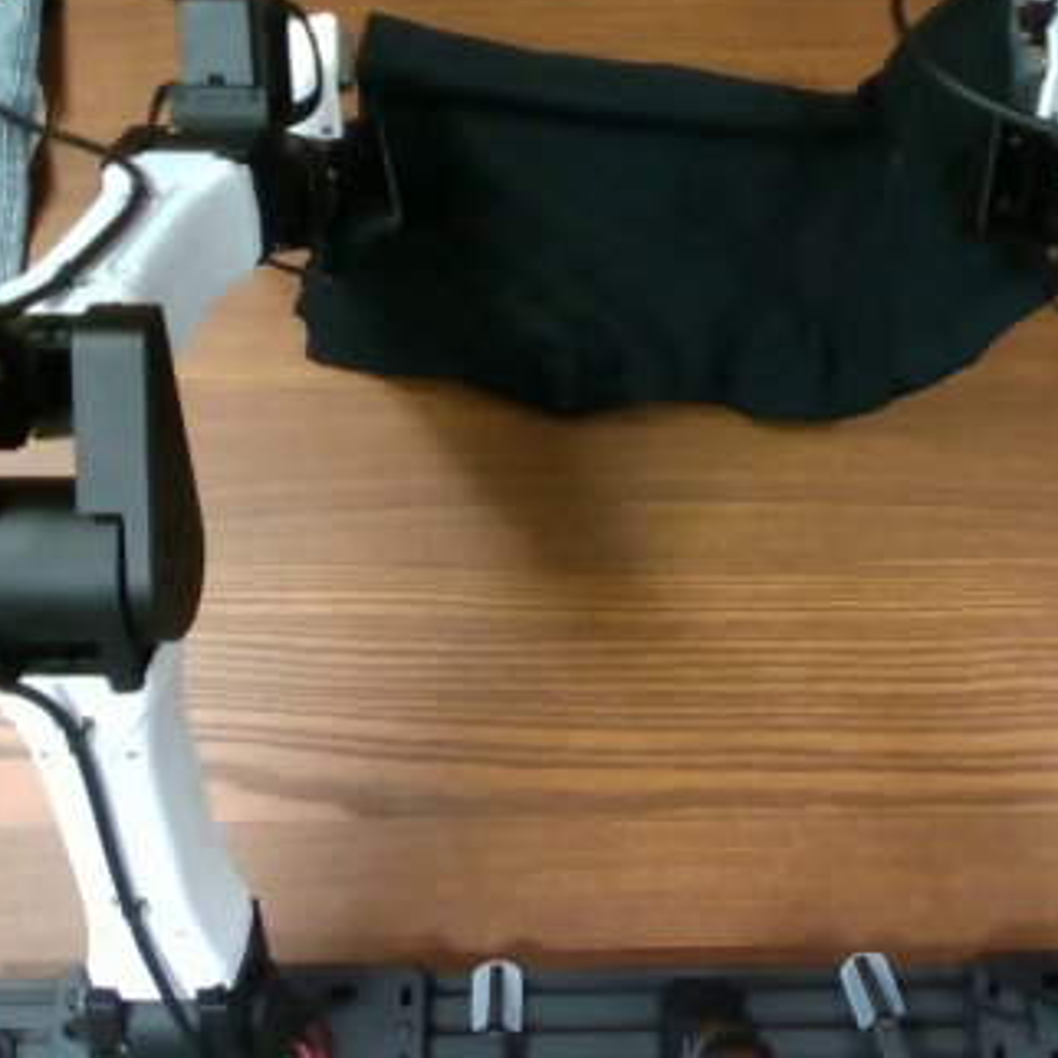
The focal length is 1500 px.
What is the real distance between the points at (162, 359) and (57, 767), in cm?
17.4
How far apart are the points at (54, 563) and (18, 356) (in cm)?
8.2
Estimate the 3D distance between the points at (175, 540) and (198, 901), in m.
0.191
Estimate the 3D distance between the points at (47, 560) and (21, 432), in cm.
6.7
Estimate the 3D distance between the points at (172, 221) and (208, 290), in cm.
4.1
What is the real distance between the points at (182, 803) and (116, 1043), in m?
0.138
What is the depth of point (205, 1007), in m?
0.669
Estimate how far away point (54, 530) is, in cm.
53.6
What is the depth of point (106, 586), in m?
0.535
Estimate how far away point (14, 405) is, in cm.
56.8
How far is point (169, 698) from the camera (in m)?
0.614
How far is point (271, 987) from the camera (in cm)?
70.7
